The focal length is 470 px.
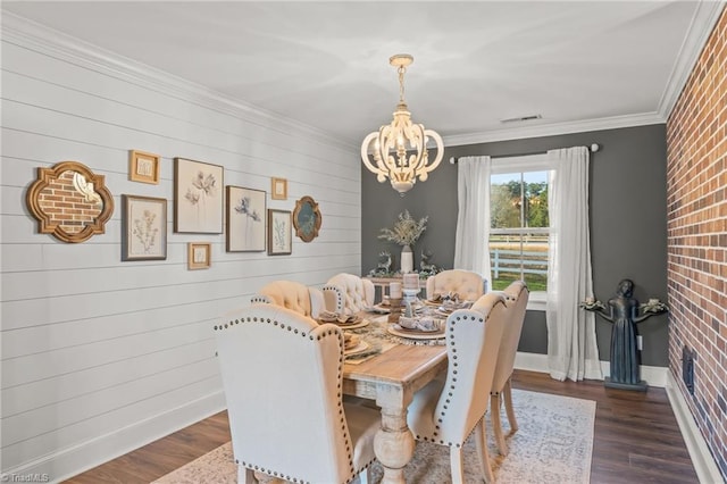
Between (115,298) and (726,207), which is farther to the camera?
(115,298)

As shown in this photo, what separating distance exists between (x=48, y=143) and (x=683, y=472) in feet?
13.4

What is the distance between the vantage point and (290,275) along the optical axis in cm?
457

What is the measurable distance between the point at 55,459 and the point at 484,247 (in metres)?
4.06

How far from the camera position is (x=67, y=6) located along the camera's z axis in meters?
2.32

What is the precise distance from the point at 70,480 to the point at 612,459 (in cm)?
321

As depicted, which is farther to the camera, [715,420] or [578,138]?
[578,138]

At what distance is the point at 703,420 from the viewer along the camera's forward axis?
272 cm

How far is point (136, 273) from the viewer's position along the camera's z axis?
3.09 metres

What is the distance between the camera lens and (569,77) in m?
3.34

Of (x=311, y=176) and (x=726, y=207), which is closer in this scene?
(x=726, y=207)

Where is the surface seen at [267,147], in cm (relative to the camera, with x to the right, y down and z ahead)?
(-88, -87, 428)

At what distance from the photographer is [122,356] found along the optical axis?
3.00 meters

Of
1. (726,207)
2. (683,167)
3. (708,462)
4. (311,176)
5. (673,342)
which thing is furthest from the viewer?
(311,176)

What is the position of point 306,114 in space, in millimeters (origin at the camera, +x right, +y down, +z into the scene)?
(-526, -1171, 4277)

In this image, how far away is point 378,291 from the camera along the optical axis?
18.6 feet

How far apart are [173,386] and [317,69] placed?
8.08 ft

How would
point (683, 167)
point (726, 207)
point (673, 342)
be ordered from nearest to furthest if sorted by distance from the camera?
point (726, 207) < point (683, 167) < point (673, 342)

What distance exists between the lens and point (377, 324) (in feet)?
10.0

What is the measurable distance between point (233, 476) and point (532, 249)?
3668 millimetres

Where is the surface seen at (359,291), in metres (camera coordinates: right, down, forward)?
(-0.03, 0.40, 3.80)

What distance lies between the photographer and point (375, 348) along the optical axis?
94.7 inches

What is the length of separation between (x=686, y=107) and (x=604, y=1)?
1457mm
